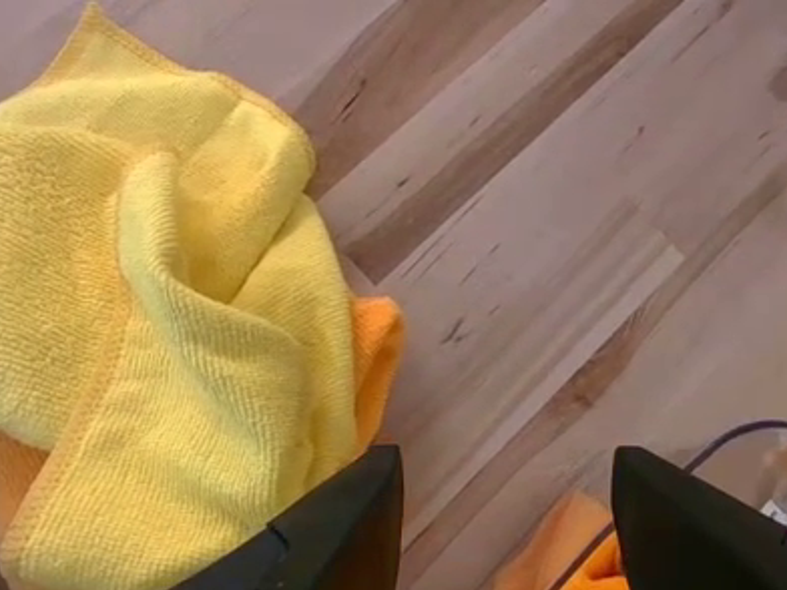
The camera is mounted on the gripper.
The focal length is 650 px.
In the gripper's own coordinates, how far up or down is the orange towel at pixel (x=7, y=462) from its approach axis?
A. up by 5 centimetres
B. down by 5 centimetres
B.
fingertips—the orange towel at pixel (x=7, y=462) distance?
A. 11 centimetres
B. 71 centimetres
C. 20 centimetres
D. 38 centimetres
C.
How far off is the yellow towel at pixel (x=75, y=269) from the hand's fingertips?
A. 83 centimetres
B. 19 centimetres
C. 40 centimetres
B.
